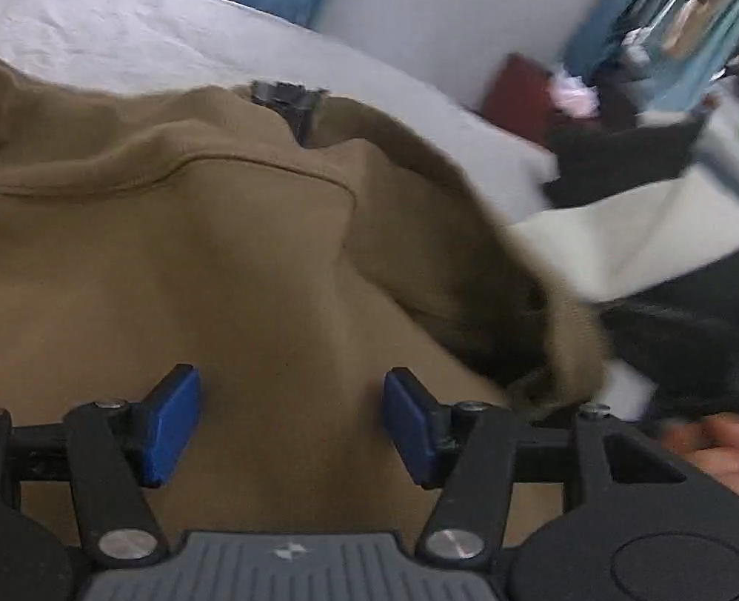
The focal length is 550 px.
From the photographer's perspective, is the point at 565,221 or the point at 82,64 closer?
the point at 82,64

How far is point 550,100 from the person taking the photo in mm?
1935

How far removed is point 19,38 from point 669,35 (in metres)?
1.656

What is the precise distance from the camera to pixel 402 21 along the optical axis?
217.9 centimetres

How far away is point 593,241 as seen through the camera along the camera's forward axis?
557 mm

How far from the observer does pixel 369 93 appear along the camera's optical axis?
68.3cm

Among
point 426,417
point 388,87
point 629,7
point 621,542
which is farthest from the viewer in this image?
point 629,7

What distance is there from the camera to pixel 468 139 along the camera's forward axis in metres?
0.743

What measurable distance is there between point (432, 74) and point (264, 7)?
1.190m

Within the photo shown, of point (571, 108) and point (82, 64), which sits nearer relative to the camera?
point (82, 64)

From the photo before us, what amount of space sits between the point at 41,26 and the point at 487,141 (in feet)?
2.029

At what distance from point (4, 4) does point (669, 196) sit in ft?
2.558

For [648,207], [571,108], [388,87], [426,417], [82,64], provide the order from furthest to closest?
[571,108] > [388,87] > [648,207] > [82,64] > [426,417]

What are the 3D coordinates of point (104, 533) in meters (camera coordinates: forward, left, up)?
(0.062, 0.033, -0.032)

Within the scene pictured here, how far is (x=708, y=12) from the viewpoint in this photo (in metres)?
1.184

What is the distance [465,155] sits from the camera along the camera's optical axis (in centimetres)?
70.5

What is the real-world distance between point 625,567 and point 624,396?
1.695 ft

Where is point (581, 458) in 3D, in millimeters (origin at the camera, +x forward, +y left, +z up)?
(86, -36, -27)

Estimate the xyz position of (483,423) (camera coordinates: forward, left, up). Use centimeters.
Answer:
(10.0, -2.2, -2.3)

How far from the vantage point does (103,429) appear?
0.285ft

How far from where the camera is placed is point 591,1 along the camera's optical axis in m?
2.088

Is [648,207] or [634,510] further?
[648,207]

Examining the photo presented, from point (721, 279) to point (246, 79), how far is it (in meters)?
0.576
